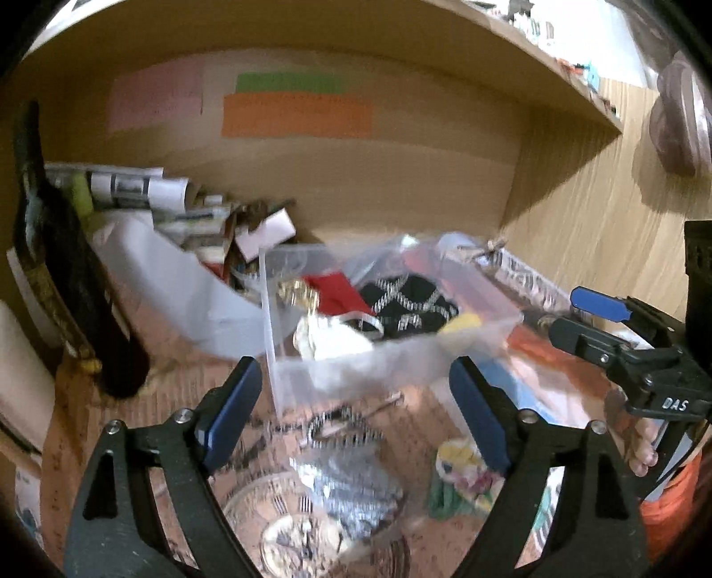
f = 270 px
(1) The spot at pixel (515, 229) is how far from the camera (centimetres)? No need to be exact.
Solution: 48 centimetres
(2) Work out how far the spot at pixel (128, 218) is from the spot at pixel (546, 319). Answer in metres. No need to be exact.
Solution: 0.58 metres
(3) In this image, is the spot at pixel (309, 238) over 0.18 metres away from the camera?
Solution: Yes
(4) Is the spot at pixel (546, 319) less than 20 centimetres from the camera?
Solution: No
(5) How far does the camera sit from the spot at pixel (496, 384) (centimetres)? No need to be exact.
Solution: 26 centimetres
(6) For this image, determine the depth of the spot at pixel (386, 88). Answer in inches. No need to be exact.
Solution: 12 inches
